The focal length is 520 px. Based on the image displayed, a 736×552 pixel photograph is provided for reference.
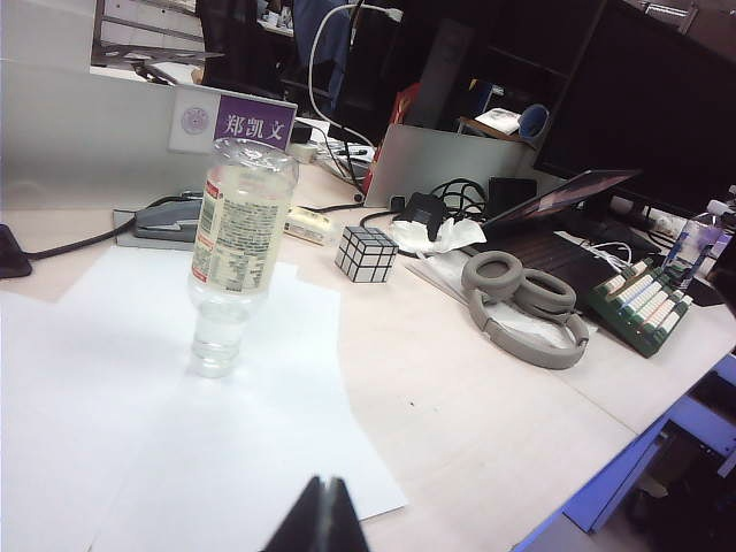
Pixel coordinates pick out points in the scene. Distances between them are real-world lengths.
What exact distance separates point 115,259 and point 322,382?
0.898 ft

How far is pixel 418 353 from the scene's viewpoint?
23.46 inches

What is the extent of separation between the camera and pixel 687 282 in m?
1.08

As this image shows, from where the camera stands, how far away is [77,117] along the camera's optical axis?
594mm

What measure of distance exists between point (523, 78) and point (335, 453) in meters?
1.16

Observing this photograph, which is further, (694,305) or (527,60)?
(527,60)

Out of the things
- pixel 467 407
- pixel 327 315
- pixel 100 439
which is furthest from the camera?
pixel 327 315

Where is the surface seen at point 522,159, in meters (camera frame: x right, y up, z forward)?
(0.351, 0.287, 1.268)

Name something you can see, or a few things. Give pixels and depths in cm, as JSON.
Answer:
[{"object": "plastic bottle", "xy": [234, 257], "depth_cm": 38.9}, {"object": "white paper sheets", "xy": [139, 392], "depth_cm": 41.5}]

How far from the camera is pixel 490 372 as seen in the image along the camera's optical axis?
60.8cm

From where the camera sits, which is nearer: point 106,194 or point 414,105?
point 106,194

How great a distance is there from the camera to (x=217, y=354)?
44.3 cm

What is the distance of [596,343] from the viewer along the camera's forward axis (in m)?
0.78

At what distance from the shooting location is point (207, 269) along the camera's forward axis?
39.7 cm

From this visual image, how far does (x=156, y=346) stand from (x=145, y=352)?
0.01 meters

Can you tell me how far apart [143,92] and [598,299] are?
0.69 meters

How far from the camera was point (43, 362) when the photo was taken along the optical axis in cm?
41.1

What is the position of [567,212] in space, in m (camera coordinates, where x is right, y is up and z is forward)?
(0.496, 0.171, 1.367)
